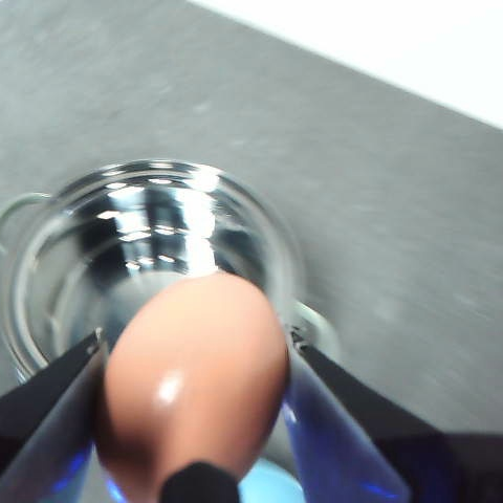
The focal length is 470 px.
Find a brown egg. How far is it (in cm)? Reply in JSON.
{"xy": [195, 381], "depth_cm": 9.7}
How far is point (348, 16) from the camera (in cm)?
64.6
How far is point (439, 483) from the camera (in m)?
0.06
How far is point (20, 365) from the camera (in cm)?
34.0
